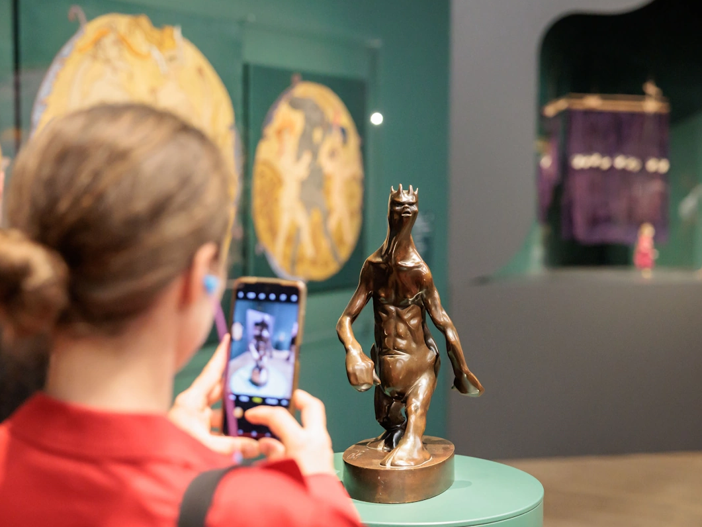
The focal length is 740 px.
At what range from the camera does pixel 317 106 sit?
3.87m

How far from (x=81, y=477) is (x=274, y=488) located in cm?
20

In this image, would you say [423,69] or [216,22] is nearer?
[216,22]

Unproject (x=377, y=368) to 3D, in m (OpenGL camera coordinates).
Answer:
(0.07, -0.28, -1.98)

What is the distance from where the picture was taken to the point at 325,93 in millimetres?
3912

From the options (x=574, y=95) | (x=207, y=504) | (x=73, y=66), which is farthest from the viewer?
(x=574, y=95)

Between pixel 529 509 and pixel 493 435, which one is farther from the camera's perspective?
pixel 493 435

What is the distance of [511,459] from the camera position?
14.9 ft

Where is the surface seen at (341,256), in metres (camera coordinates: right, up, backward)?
(-0.06, 0.04, -4.10)

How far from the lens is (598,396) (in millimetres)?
4570

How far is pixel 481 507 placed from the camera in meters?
1.77

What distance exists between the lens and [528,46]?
4218 mm

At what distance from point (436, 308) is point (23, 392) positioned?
113 centimetres

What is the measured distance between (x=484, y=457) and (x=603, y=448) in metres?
0.77

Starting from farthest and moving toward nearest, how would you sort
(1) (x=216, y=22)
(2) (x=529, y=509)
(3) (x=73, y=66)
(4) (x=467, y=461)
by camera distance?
(1) (x=216, y=22) > (3) (x=73, y=66) > (4) (x=467, y=461) > (2) (x=529, y=509)

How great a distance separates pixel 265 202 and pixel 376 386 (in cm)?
185

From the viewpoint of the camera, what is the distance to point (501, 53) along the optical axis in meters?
4.18

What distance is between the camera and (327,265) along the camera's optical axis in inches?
158

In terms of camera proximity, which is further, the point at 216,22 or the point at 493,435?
the point at 493,435

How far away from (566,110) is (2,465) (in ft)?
18.0

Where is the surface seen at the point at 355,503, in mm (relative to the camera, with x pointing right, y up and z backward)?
(11, -588, -1804)

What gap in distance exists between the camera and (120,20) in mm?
2948

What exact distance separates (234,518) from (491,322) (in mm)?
3731
